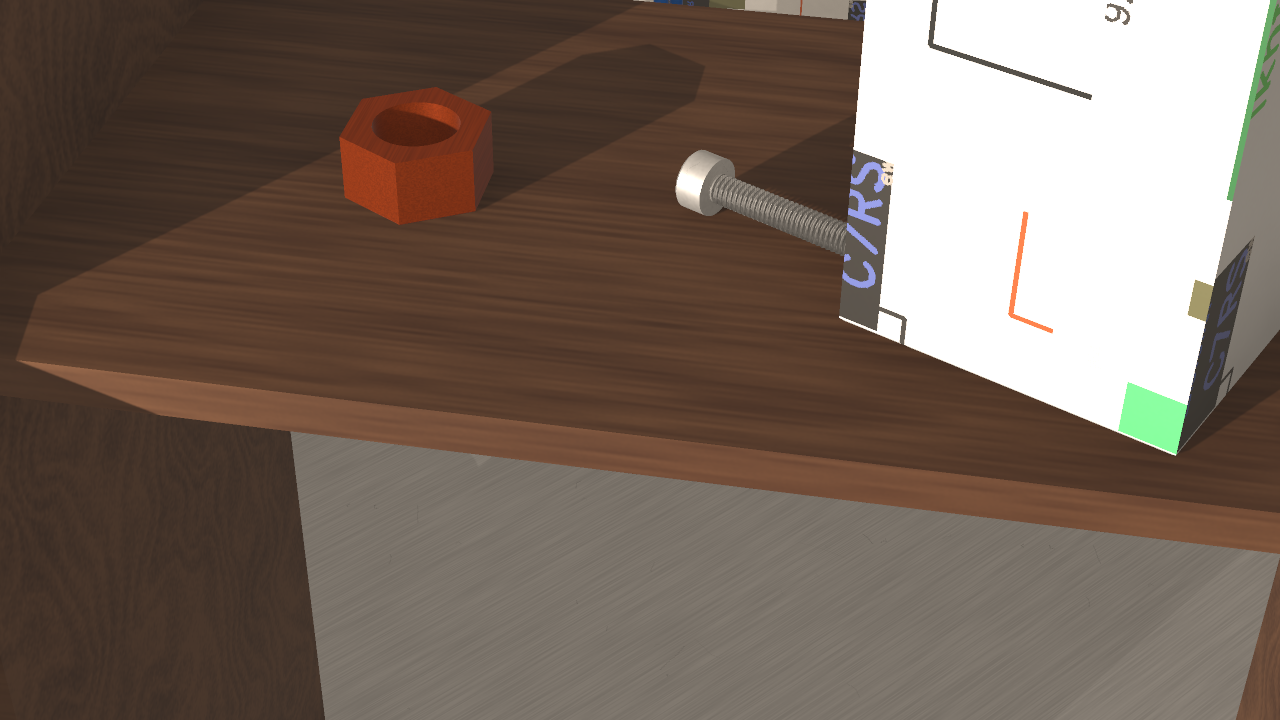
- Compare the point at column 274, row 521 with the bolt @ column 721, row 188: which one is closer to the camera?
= bolt @ column 721, row 188
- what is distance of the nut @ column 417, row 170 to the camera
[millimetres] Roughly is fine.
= 365
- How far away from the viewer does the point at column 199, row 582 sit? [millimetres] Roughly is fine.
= 486
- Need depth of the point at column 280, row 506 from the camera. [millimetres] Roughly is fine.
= 543
